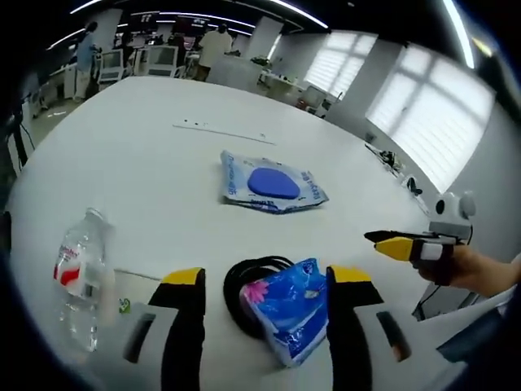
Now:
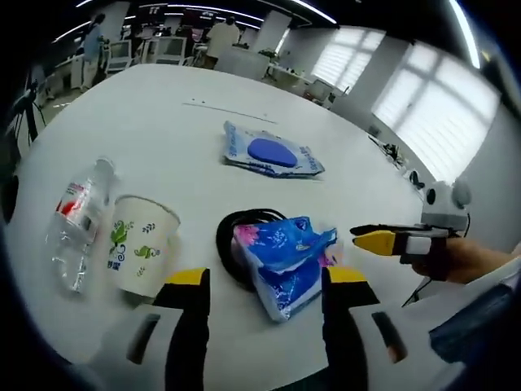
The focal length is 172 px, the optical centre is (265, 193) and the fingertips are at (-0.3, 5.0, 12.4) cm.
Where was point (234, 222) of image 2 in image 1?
[242, 275]
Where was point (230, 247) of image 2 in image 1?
[239, 300]
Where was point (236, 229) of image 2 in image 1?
[245, 287]
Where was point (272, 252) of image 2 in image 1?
[282, 307]
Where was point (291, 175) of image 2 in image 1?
[294, 209]
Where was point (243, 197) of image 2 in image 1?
[247, 243]
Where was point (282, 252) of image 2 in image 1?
[291, 305]
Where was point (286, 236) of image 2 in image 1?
[295, 285]
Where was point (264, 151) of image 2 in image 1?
[265, 184]
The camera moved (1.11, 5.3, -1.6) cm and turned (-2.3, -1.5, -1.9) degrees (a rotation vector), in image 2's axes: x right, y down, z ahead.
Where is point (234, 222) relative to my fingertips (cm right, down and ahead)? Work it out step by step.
Same point in image 1: (242, 275)
Lens distortion: too large to triangulate
Estimated depth ≈ 20.9 cm
Right of the camera ≈ -3.9 cm
Down from the camera ≈ 3.7 cm
Offset = (right, down, depth) - fingertips = (-3.9, 3.7, 20.9) - (-0.3, 5.0, 12.4) = (-3.6, -1.3, 8.5) cm
Between the fingers? no
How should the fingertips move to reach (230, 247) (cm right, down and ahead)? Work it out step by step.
Same point in image 1: (239, 300)
Lens distortion: too large to triangulate
Estimated depth ≈ 18.6 cm
Right of the camera ≈ -4.0 cm
Down from the camera ≈ 6.1 cm
Offset = (right, down, depth) - fingertips = (-4.0, 6.1, 18.6) - (-0.3, 5.0, 12.4) = (-3.7, 1.1, 6.2) cm
Between the fingers? no
